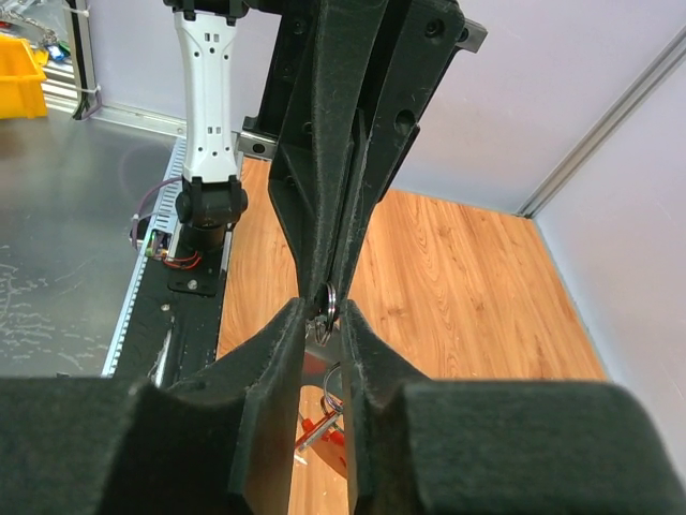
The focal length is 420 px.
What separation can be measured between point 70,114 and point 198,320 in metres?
0.483

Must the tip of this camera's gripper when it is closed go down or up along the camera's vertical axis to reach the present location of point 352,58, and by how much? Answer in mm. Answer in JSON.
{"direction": "up", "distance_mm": 89}

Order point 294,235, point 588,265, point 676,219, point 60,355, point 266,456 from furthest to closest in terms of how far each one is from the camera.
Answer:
point 588,265, point 676,219, point 60,355, point 294,235, point 266,456

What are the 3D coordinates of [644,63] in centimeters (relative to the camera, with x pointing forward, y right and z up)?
(79.3, 58.6, 36.7)

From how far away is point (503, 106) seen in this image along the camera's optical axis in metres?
0.850

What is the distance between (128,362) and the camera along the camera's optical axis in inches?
20.34

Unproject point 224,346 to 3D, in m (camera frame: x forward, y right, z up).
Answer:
(0.573, -0.158, -0.125)

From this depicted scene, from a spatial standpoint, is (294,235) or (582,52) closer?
(294,235)

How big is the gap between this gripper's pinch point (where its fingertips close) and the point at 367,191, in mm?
48

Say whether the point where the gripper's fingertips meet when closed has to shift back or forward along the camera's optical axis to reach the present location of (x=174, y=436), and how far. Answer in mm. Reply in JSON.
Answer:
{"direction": "back", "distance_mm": 108}

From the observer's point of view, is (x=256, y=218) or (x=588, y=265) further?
(x=588, y=265)

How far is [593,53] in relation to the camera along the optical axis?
77.3 centimetres

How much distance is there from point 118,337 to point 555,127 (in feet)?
3.010

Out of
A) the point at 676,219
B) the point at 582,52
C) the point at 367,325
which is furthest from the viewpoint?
the point at 582,52

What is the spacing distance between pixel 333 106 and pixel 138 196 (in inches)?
24.82

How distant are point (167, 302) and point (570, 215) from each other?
34.13 inches

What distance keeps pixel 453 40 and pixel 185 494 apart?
15.8 cm

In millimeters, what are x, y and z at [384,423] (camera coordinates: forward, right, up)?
(44, 5, -18)

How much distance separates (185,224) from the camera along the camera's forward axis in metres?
0.575

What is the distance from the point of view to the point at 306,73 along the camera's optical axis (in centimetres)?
16.6

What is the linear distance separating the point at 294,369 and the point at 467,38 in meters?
0.139

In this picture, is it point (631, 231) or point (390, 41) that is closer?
point (390, 41)

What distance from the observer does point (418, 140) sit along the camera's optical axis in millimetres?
904

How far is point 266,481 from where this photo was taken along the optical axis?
0.073m

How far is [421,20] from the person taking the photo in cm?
14.4

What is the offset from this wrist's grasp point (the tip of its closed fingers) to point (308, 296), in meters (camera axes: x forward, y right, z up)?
(0.008, -0.005, 0.004)

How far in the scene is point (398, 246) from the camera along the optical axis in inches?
31.97
